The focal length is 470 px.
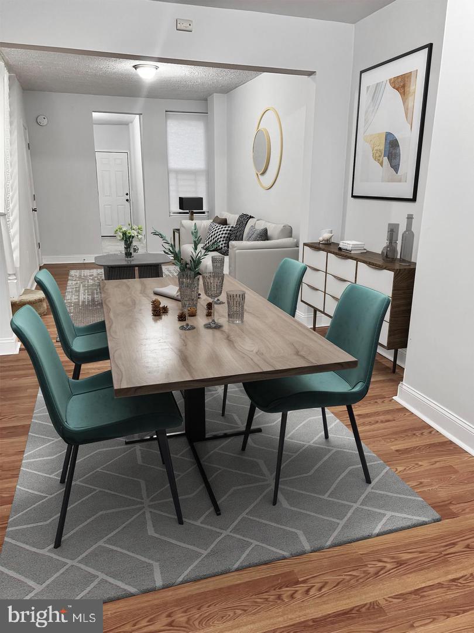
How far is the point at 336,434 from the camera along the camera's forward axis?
8.79ft

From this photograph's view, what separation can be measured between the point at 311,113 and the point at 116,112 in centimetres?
477

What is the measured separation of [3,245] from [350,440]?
3.01 meters

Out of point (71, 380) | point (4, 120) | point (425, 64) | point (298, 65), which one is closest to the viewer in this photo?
point (71, 380)

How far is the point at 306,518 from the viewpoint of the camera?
1.99 m

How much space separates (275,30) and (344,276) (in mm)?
2091

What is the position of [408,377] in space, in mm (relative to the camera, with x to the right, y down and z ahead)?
(1106, 394, 2998)

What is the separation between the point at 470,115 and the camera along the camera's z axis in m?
2.35

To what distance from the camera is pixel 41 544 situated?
6.02ft

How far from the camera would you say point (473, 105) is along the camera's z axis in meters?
2.32

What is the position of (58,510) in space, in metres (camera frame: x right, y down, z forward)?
(-0.78, 0.84, 2.03)

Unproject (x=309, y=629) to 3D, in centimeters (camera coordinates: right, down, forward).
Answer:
(23, 100, 150)

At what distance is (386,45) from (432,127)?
95 cm

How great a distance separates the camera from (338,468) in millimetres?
2348

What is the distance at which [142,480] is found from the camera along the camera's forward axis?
224 centimetres

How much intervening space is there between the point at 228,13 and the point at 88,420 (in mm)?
3369

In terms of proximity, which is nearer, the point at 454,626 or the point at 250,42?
the point at 454,626

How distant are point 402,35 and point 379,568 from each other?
3574 millimetres

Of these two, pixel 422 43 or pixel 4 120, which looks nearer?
pixel 422 43

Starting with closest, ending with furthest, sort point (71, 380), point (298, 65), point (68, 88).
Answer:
point (71, 380), point (298, 65), point (68, 88)

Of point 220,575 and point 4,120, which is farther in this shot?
point 4,120

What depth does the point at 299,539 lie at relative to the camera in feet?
6.14

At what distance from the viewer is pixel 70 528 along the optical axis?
6.31 ft
